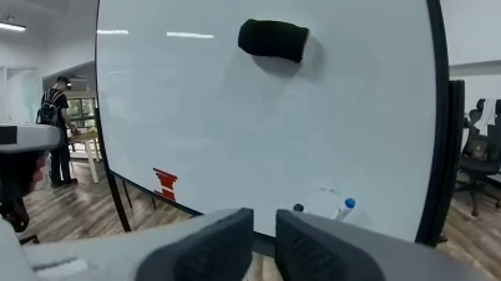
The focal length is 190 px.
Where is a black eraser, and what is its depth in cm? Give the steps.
Pixel: (273, 40)
Edges: (269, 56), (275, 22)
Span in pixels = sqrt((275 - 269)^2 + (56 - 22)^2) = 35 px
Physical span: about 5.4 cm
Distance from the camera = focal length * physical span / span in pixels = 190 * 5.4 / 35 = 29.3 cm
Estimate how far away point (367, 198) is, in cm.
27.8
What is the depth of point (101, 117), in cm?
75.6
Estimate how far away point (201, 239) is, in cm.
6.8
